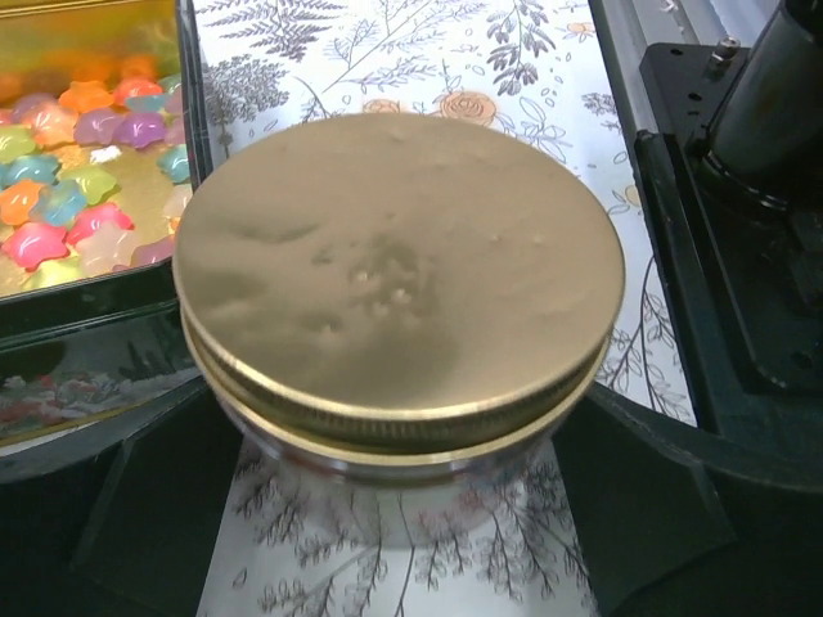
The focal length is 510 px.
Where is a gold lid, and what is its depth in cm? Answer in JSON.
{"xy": [395, 273], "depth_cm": 8.6}
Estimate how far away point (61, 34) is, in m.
0.201
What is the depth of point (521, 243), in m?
0.091
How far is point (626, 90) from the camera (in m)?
0.251
